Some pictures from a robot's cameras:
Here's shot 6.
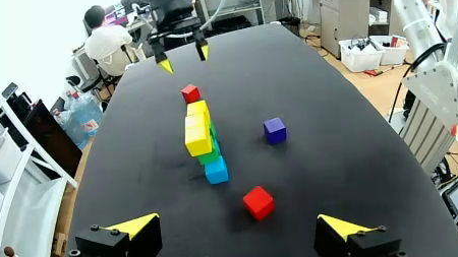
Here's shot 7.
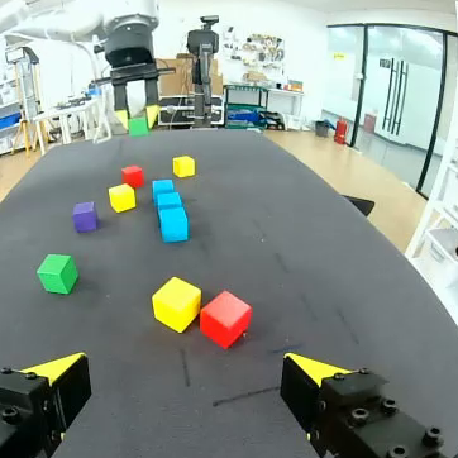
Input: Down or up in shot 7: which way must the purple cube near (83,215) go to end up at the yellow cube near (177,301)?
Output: down
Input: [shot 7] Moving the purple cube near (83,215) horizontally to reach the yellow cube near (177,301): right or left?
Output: right
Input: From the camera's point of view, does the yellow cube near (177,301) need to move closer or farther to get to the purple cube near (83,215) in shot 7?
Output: farther
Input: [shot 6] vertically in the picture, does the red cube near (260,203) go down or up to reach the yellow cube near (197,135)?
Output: up
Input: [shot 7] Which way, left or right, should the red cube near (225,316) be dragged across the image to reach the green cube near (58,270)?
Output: left
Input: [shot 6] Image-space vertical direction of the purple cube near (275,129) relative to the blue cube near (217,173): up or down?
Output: up
